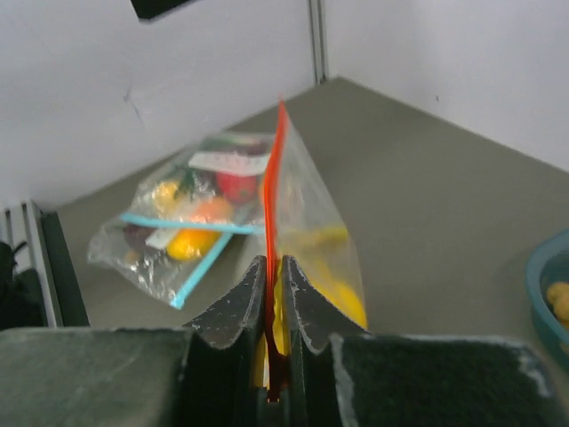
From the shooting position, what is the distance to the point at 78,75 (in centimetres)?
63.2

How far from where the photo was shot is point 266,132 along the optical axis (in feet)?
2.43

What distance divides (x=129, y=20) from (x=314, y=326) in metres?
0.73

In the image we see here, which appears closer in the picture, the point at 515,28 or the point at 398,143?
the point at 515,28

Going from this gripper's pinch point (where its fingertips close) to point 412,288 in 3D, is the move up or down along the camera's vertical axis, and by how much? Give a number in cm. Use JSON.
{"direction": "down", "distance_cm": 7.0}

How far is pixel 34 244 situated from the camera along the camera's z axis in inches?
23.34

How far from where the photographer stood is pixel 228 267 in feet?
1.64

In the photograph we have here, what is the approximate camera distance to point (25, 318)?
45.5cm

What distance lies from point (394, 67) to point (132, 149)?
1.928 ft

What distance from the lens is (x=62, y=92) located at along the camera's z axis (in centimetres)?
63.3

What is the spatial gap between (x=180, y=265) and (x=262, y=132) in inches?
15.27

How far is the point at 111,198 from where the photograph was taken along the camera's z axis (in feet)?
2.16

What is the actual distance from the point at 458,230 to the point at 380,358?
1.681ft

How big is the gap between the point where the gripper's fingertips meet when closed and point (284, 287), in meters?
0.04

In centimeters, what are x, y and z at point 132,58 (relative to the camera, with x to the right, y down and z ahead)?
(-29.3, -30.5, 66.7)

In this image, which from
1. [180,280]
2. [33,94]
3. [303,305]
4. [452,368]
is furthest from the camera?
[33,94]

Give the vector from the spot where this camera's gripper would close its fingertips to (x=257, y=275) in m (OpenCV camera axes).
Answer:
(-0.005, 0.000, -0.032)

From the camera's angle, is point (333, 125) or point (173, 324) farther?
point (333, 125)

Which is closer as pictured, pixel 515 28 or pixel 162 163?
pixel 515 28

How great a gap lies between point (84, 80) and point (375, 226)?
58.8 cm

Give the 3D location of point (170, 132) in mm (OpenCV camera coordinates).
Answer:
(-259, -189, 787)

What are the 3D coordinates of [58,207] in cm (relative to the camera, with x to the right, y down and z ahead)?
(-48.1, -1.9, 73.4)

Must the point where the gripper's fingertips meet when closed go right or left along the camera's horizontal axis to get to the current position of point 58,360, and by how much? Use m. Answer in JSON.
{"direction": "left", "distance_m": 0.017}

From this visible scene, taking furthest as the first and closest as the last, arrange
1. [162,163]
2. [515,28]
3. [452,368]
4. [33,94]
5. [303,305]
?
[162,163] → [33,94] → [515,28] → [303,305] → [452,368]

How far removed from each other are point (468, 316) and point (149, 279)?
1.273ft

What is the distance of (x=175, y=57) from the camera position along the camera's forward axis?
0.71m

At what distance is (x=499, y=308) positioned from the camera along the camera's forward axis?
1.314 feet
